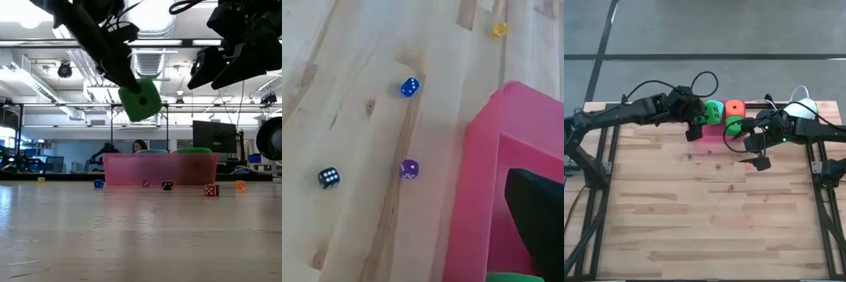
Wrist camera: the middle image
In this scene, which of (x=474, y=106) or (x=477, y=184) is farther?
(x=474, y=106)

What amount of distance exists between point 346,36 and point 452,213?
20.7cm

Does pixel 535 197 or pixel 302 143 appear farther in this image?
pixel 302 143

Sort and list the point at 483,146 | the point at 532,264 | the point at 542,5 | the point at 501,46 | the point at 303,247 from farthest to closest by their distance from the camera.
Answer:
the point at 542,5 > the point at 501,46 > the point at 532,264 > the point at 483,146 > the point at 303,247

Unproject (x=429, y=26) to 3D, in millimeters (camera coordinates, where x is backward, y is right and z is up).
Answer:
(-410, 7, 136)

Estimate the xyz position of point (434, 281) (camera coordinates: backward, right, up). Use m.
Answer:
(-0.287, 0.008, -0.115)

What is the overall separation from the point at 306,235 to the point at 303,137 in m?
0.08

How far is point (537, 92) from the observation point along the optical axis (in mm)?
331

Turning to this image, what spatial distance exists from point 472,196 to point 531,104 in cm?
11.3

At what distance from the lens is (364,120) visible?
1.044ft

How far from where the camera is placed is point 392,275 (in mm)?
273

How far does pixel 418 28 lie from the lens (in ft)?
1.31

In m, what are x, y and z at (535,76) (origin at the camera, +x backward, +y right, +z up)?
(-0.456, 0.136, 0.080)

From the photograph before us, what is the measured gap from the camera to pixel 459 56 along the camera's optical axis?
1.349 feet

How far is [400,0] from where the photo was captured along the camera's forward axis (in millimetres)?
407

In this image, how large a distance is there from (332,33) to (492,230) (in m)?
0.25

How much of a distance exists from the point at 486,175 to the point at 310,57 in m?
0.19

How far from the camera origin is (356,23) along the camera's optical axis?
0.36 meters

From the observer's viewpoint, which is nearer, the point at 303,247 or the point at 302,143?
the point at 303,247

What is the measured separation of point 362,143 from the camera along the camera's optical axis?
0.31 metres

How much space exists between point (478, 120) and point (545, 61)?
0.19m

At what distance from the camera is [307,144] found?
282 mm

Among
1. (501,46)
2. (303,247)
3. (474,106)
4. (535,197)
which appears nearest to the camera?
(535,197)
